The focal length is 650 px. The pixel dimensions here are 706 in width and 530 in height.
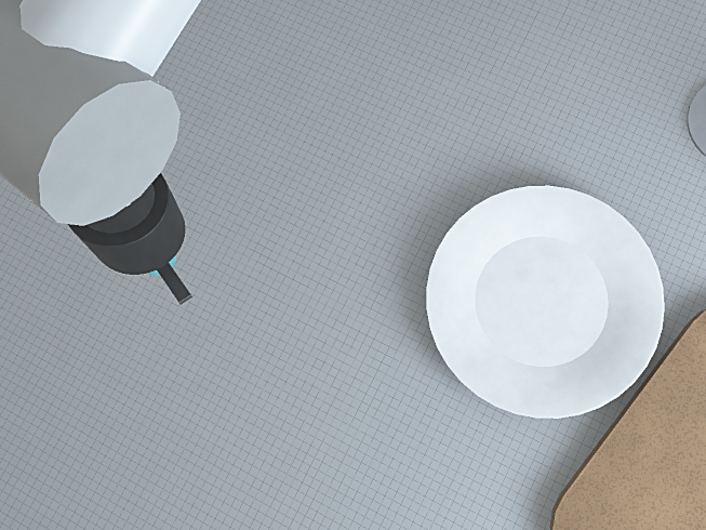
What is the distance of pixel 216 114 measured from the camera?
29.07 inches

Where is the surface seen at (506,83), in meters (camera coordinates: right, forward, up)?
(0.168, 0.700, 0.198)

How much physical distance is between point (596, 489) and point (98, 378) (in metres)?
0.515

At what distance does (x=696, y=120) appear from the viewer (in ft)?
2.165

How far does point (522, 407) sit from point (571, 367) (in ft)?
0.213

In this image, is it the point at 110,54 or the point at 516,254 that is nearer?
the point at 110,54

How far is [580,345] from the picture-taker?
0.634m

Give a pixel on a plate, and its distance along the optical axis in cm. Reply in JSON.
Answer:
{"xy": [545, 302], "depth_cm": 64.6}

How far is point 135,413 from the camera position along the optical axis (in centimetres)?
68.6

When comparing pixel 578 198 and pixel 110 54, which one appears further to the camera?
pixel 578 198

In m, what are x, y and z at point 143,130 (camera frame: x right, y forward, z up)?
(-0.108, 0.344, 0.070)

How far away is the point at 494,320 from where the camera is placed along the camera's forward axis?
65.0cm

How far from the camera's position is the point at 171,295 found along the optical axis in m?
0.705

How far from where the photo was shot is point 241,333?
0.687 metres

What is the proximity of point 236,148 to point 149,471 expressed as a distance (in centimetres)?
35.0

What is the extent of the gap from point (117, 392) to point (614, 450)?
50.6 centimetres

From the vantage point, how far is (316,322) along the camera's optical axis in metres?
0.678
